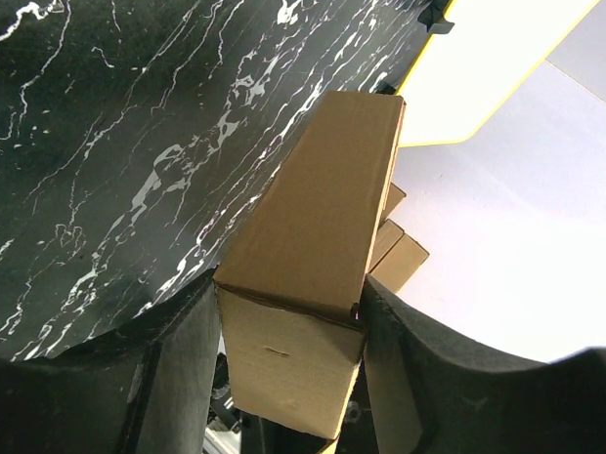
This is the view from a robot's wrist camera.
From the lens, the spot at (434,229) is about 0.771m away.
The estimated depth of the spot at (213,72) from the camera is 0.206m.
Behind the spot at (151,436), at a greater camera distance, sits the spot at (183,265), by 0.318m.
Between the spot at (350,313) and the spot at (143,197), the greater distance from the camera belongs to the spot at (143,197).
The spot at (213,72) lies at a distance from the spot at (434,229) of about 0.651m.
